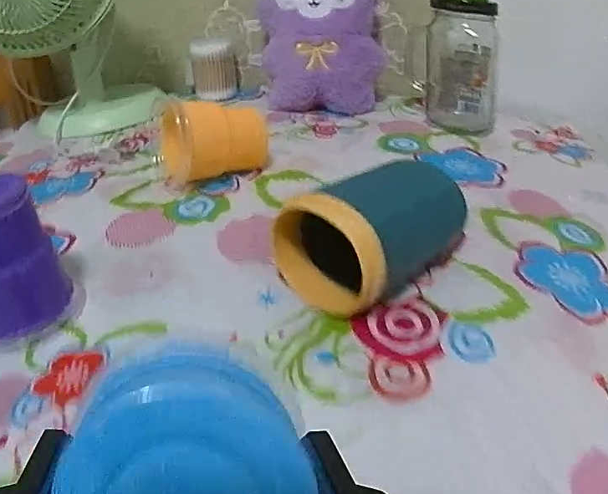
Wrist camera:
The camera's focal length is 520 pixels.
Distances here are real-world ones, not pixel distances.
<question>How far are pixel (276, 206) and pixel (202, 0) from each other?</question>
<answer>0.407 m</answer>
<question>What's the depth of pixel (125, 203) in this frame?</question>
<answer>0.387 m</answer>
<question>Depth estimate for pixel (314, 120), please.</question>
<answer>0.553 m</answer>
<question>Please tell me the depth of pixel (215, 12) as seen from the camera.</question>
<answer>0.633 m</answer>
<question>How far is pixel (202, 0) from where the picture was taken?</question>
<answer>0.626 m</answer>
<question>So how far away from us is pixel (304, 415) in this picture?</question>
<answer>0.208 m</answer>
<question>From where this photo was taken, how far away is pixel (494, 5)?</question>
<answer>0.462 m</answer>
